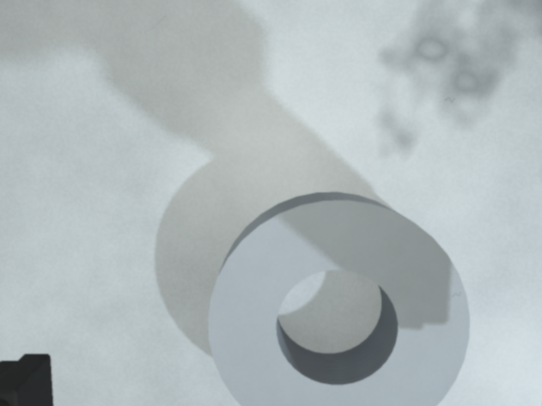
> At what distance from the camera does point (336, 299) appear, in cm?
14.7 cm
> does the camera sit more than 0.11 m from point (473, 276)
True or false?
true
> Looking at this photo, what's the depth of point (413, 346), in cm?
12.9 cm
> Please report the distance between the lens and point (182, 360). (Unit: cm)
15.0 cm
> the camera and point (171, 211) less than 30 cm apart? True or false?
true
